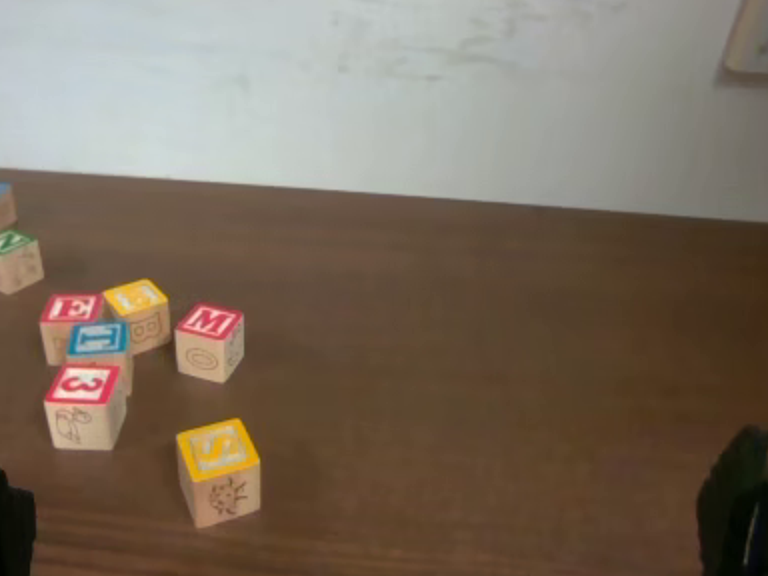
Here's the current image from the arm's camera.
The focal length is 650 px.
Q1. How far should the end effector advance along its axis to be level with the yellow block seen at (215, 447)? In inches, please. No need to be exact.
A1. 6in.

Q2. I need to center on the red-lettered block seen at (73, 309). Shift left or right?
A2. Left.

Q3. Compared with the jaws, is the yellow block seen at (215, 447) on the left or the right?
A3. Left.

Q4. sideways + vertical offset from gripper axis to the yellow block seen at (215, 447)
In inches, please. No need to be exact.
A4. Left: 2in, then down: 5in.

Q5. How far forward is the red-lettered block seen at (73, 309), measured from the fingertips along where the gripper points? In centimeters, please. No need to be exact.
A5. 26cm.

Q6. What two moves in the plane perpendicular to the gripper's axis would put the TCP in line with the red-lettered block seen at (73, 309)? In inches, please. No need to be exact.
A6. Left: 6in, then down: 4in.

